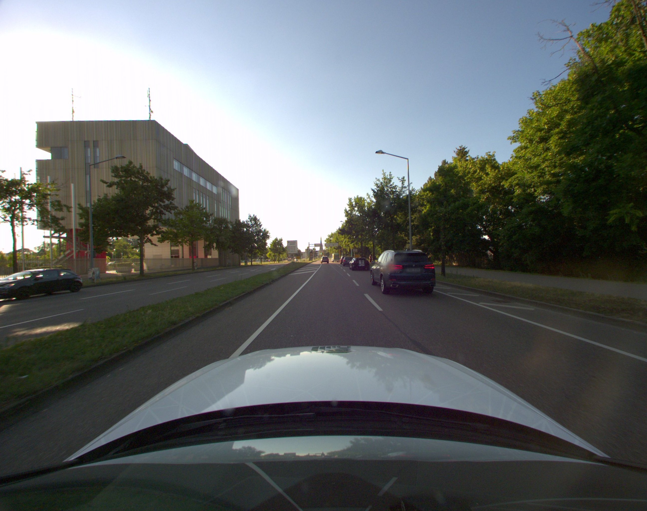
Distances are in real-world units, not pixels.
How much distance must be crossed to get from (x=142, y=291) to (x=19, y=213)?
36.1 ft

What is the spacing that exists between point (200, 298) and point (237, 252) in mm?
55686

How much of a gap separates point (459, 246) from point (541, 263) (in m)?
5.98

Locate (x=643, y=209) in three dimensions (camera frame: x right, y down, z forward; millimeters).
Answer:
(13323, -1854, 10214)

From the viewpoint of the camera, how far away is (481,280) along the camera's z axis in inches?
484

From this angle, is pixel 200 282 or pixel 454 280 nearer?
pixel 454 280

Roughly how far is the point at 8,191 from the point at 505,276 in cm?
2858

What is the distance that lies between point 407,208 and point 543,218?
10.7 metres

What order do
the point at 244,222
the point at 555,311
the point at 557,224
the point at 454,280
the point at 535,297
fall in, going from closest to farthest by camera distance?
the point at 555,311 → the point at 535,297 → the point at 454,280 → the point at 557,224 → the point at 244,222

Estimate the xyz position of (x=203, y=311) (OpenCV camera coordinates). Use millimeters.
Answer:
(-3154, 1434, 6127)

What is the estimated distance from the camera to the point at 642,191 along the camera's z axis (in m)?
11.2

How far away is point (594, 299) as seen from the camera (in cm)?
701

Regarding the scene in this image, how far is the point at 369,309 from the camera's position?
6827 mm

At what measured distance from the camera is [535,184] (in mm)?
13160

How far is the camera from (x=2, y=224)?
1453 cm

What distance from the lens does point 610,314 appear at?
530 cm

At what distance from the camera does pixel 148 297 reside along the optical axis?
10.1 m

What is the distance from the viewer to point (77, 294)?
13.0 meters

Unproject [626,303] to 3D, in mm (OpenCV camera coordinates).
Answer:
(7801, 1275, 6318)

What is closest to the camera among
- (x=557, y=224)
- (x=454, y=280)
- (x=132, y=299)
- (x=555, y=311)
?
(x=555, y=311)

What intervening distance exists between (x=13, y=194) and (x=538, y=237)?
31152mm

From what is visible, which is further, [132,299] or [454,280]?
[454,280]

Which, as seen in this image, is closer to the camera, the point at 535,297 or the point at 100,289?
the point at 535,297
